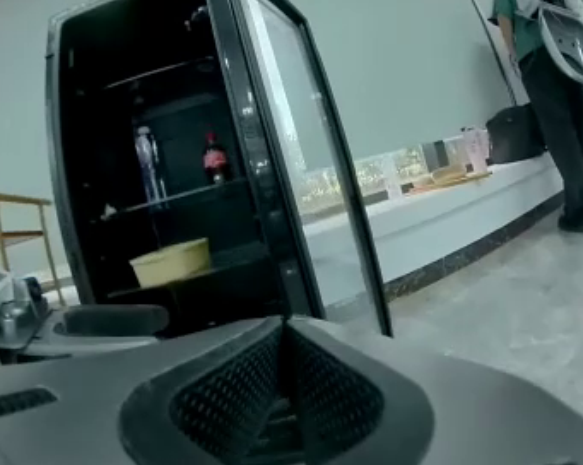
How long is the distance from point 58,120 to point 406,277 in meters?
1.214

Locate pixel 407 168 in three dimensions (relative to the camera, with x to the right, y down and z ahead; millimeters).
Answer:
(618, -324, 1268)

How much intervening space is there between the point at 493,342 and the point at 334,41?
1445mm

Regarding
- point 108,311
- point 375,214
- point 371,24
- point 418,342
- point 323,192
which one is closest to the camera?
point 108,311

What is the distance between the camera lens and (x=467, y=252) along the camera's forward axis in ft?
3.645

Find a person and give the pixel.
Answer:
(561, 86)

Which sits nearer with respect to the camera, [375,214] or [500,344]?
[500,344]

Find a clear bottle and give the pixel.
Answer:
(146, 159)

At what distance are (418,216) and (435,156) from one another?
1.679ft

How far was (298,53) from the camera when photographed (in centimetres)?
57.5

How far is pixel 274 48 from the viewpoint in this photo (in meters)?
0.464

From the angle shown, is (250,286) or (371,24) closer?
(250,286)

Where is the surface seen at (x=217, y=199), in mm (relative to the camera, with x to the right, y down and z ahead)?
(-201, -88, 686)

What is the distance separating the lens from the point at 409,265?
1.052 m

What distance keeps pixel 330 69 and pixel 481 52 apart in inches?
48.65

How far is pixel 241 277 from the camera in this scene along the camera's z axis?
73.2 centimetres

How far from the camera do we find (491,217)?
112.1cm

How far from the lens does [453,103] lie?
128.1 centimetres

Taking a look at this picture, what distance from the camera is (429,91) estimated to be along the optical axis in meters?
1.240

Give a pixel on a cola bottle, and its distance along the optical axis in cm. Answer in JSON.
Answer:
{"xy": [214, 158], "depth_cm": 59.6}
